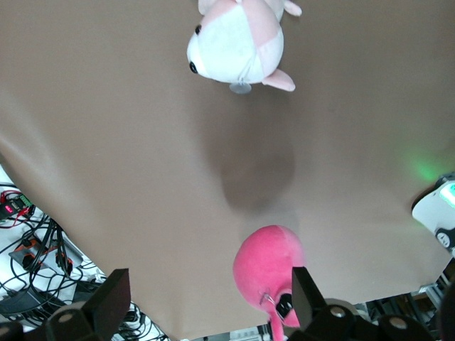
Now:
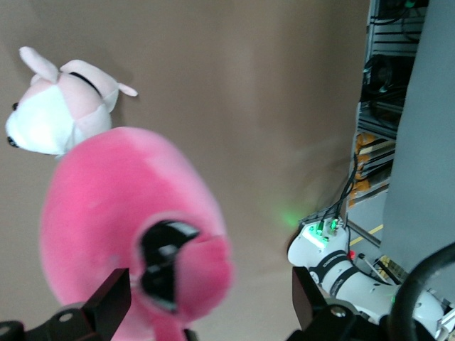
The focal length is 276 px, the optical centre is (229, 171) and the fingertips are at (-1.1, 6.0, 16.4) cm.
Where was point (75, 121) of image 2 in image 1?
[257, 48]
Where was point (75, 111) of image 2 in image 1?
[257, 36]
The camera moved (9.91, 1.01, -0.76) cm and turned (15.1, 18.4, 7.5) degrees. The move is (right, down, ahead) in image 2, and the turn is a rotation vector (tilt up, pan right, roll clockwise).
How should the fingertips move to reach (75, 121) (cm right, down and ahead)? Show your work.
In image 1: (257, 48)
Lens distortion: small
Without the rotation = (257, 48) rotated by (-15.1, -18.4, -7.5) degrees = (157, 129)
Parallax in x = 157 - 75 = 82 px
Pixels from centre = 157 - 229 = -72 px
Depth = (focal length * move right - pixels from centre * move ahead) / parallax = (276 * 9.91 - (-72) * (-0.76)) / 82 = (2735.16 - 54.72) / 82 = 2680.44 / 82 = 32.7 cm
Right of the camera = (x - centre x) * depth / focal length = (75 - 229) * 32.7 / 276 = -18.2 cm
Down from the camera = (y - centre y) * depth / focal length = (121 - 171) * 32.7 / 276 = -5.9 cm
Offset = (right, down, depth) - fingertips = (-18.2, -5.9, 32.7) - (-1.1, 6.0, 16.4) = (-17.1, -11.9, 16.3) cm
Would the fingertips close on that exact spot? no
